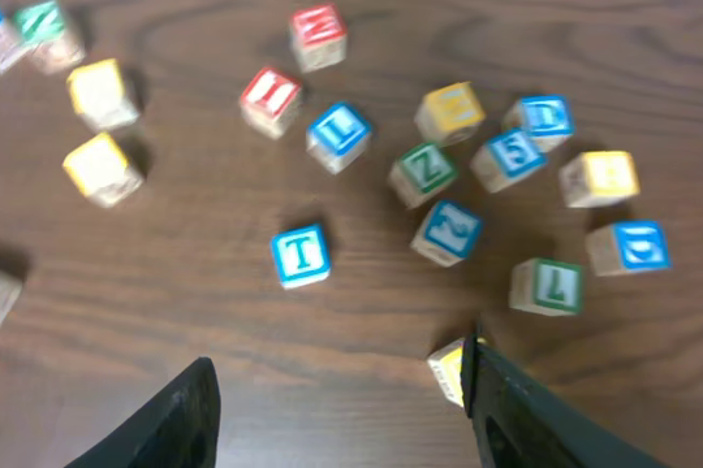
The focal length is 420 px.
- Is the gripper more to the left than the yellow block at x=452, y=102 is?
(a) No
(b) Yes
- (b)
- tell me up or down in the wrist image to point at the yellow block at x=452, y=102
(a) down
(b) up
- (b)
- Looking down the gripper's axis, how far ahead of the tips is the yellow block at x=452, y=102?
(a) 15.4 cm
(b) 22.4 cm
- (b)
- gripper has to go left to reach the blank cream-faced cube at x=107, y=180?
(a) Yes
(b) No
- (a)
